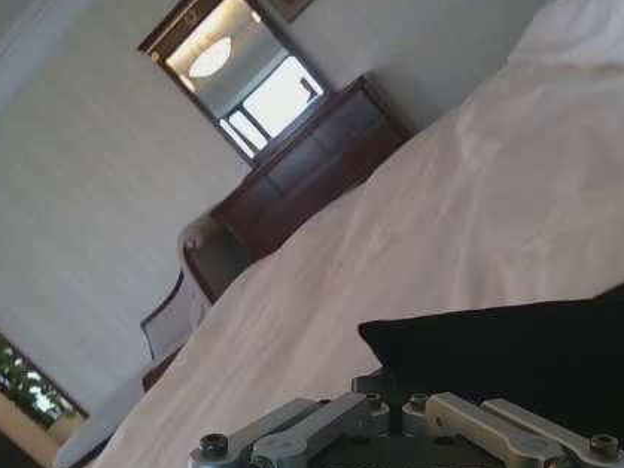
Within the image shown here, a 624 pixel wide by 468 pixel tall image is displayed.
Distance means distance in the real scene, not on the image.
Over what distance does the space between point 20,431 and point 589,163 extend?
544.9 cm

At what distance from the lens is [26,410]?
5380 mm

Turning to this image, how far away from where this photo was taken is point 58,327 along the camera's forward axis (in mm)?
4348

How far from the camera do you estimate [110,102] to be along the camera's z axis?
12.385 feet

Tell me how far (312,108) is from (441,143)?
97.88 inches

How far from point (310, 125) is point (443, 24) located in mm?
986

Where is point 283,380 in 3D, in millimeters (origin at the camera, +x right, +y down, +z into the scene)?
(-32, 169, 668)

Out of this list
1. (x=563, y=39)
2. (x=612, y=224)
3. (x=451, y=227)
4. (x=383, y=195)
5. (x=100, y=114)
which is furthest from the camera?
(x=100, y=114)

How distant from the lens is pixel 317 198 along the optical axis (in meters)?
3.274

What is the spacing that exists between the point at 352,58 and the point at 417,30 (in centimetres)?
41.0

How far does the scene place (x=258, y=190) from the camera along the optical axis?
3321 millimetres

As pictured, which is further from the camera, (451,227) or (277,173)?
(277,173)

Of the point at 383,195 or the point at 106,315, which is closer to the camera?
the point at 383,195

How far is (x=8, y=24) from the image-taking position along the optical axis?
11.753 feet

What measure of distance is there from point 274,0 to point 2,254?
258.5cm

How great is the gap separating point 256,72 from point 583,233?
10.905 ft

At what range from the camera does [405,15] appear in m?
3.333

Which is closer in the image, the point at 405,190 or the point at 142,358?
the point at 405,190

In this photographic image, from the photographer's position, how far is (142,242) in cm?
403.8

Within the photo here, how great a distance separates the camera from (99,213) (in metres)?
4.028

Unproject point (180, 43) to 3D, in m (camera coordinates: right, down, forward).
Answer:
(-0.774, -1.130, 3.578)

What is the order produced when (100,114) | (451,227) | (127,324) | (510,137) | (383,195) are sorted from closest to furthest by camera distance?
(451,227)
(510,137)
(383,195)
(100,114)
(127,324)

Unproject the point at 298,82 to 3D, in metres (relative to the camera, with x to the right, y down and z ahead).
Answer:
(-0.075, -0.902, 3.540)
